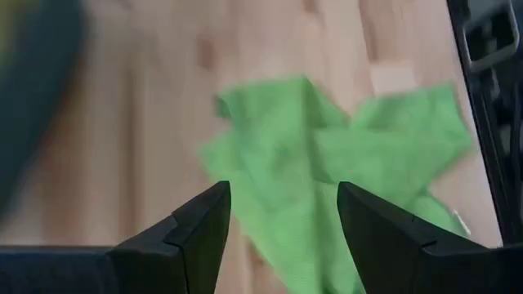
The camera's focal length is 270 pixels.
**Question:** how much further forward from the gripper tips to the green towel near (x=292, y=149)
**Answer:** ~0.121 meters

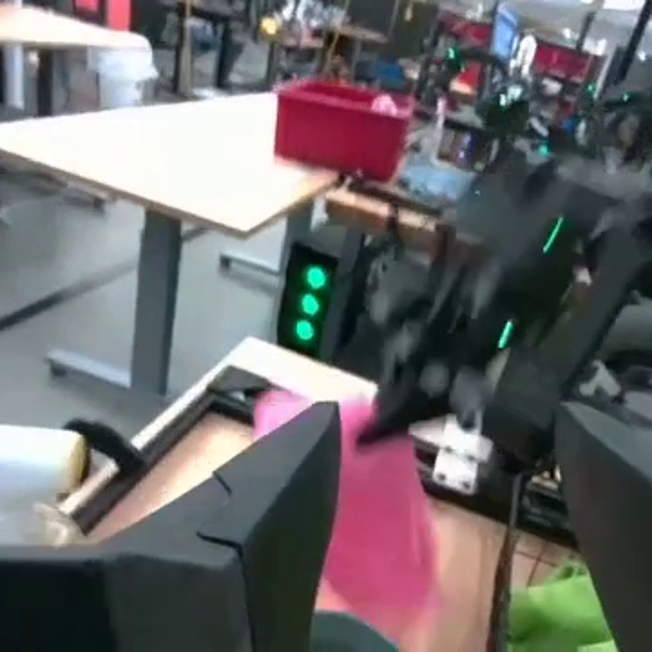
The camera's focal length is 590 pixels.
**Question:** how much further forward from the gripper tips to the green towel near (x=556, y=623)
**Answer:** ~0.269 meters

